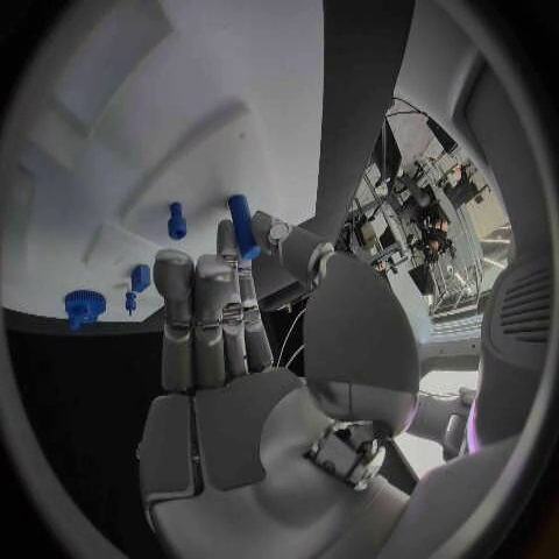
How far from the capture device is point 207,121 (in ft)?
0.215

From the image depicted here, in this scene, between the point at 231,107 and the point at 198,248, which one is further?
the point at 198,248

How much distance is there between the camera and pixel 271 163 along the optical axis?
0.113 meters

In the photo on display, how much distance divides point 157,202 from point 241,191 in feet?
0.221

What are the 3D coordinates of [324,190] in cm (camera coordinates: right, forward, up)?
(6.1, 17.8, 8.8)

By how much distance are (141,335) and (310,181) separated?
0.580 meters

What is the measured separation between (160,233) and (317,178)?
160 millimetres

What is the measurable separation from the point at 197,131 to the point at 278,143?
0.191ft

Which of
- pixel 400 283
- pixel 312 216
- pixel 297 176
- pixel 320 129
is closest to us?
pixel 320 129

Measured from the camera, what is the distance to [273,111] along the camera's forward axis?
3.00 inches

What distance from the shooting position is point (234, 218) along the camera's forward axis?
0.117 m

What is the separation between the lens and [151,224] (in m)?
0.101

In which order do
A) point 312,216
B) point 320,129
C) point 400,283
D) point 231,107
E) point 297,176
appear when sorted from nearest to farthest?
point 231,107 < point 320,129 < point 297,176 < point 312,216 < point 400,283

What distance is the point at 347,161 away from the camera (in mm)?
142

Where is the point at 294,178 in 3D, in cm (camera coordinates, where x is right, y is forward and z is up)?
(1.8, 13.8, 7.7)

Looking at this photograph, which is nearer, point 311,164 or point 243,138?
point 243,138

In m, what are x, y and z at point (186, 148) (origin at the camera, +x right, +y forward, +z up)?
(-0.052, 0.071, 0.062)

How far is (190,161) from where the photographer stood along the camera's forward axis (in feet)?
0.255

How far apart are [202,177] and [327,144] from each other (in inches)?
4.29

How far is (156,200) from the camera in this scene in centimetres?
8.6

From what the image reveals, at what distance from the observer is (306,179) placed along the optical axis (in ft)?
0.481

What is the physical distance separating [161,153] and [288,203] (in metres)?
0.133

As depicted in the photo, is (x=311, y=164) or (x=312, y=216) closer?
(x=311, y=164)
